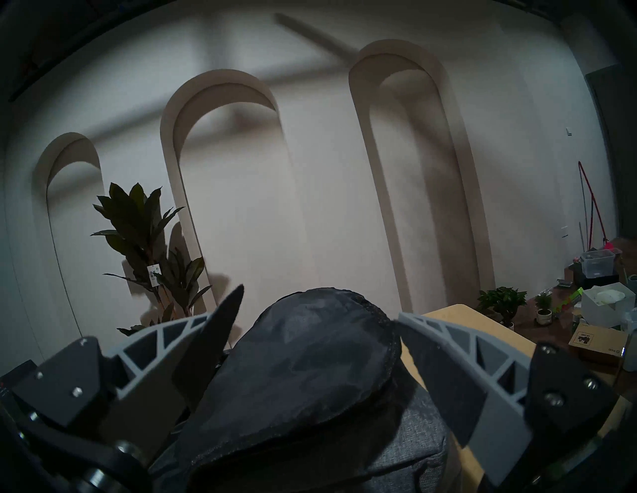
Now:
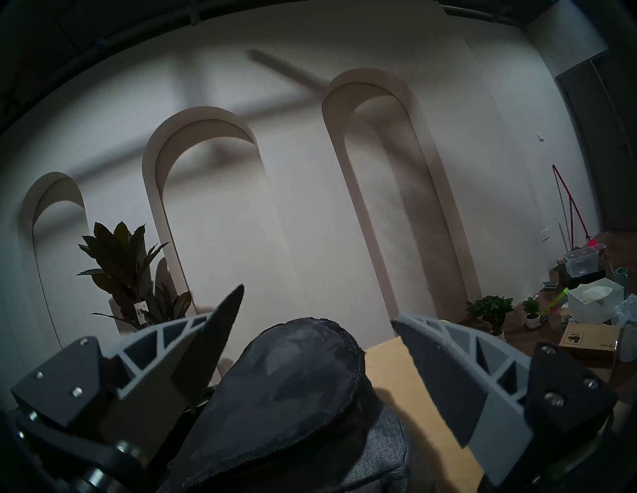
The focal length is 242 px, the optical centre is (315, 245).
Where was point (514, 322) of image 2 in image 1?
[525, 316]
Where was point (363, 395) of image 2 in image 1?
[397, 372]
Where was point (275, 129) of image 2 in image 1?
[298, 96]
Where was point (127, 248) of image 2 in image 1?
[142, 211]
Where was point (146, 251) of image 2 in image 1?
[161, 214]
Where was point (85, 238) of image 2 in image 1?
[100, 198]
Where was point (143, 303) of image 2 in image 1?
[157, 266]
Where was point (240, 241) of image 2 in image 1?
[255, 211]
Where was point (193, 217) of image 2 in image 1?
[210, 184]
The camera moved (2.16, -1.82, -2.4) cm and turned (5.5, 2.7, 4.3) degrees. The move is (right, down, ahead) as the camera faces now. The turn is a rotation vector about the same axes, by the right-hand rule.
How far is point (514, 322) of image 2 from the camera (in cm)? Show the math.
Same point in image 1: (525, 316)
Lens distortion: too large to triangulate
Estimated depth ~ 160.6 cm
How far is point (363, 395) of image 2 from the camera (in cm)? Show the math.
Same point in image 1: (397, 372)
Lens distortion: too large to triangulate
Estimated depth ~ 19.9 cm
